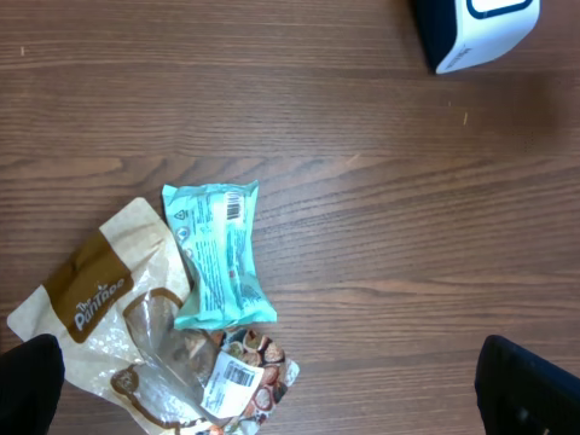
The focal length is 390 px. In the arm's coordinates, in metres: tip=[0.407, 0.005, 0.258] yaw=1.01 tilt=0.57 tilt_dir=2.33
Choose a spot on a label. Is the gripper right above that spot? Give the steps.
Label: pixel (233, 382)
Going straight down, the gripper lands at: (217, 286)
Offset right in the image ≈ 0.014 m
Offset up in the image ≈ -0.073 m
Image right, in the arm's axes = (cos(yaw), sin(yaw)) = (cos(1.01), sin(1.01)) = (0.532, 0.847)
Image up, in the arm's axes = (-sin(yaw), cos(yaw)) = (-0.847, 0.532)
Move = offset right · image right + offset up · image up = 0.014 · (0.532, 0.847) + (-0.073) · (-0.847, 0.532) = (0.069, -0.027) m
Target = tip + move = (0.407, 0.005) + (0.069, -0.027) = (0.476, -0.022) m
Distance to move = √(0.069² + (-0.027)²) = 0.074 m
Lined up (within 0.02 m)? 0.074 ≥ 0.02, so no
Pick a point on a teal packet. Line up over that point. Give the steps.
Teal packet: pixel (209, 210)
Going straight down, the gripper lands at: (217, 286)
Offset right in the image ≈ -0.008 m
Offset up in the image ≈ 0.063 m
Image right, in the arm's axes = (cos(yaw), sin(yaw)) = (cos(1.01), sin(1.01)) = (0.532, 0.847)
Image up, in the arm's axes = (-sin(yaw), cos(yaw)) = (-0.847, 0.532)
Move = offset right · image right + offset up · image up = -0.008 · (0.532, 0.847) + 0.063 · (-0.847, 0.532) = (-0.058, 0.027) m
Target = tip + move = (0.407, 0.005) + (-0.058, 0.027) = (0.349, 0.032) m
Distance to move = √((-0.058)² + 0.027²) = 0.064 m
Lined up already (within 0.02 m)? 0.064 ≥ 0.02, so no
